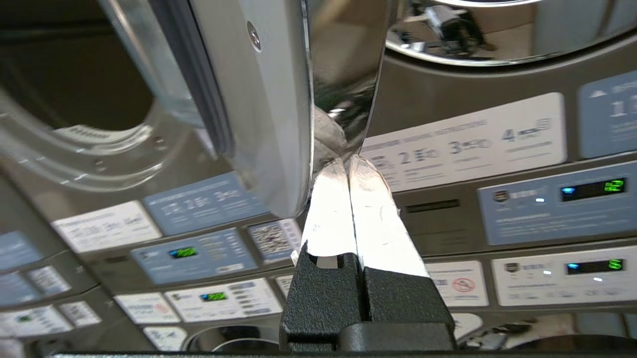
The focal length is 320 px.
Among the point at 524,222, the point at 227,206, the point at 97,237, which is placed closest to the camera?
the point at 524,222

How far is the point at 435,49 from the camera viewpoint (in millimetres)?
391

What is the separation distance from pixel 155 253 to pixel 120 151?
0.747ft

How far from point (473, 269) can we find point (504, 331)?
161 mm

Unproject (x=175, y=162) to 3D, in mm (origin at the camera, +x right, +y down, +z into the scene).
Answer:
(-259, -30, 581)

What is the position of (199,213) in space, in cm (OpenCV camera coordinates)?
(-23.0, 6.5, 62.3)

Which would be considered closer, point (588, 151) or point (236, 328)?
point (588, 151)

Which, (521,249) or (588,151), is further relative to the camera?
(521,249)

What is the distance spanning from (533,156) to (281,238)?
16.99 inches

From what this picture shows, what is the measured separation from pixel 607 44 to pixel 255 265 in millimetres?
634

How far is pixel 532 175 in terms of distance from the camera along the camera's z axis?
0.434 metres

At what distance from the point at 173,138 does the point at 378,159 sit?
1.220ft

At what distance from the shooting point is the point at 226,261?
0.672m

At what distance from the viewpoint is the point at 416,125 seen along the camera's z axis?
1.443 feet

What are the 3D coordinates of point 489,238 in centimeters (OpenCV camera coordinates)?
(25.8, 9.0, 49.2)

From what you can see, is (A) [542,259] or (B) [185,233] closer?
(A) [542,259]

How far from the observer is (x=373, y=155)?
476 millimetres

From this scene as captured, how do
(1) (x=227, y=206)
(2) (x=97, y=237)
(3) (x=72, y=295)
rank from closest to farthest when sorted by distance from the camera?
1. (1) (x=227, y=206)
2. (2) (x=97, y=237)
3. (3) (x=72, y=295)

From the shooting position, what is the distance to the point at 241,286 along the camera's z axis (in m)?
0.702

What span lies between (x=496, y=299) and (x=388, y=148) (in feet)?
1.074

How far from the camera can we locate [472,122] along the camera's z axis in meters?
0.419

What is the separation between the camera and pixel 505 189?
1.470 ft

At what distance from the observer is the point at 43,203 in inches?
28.08
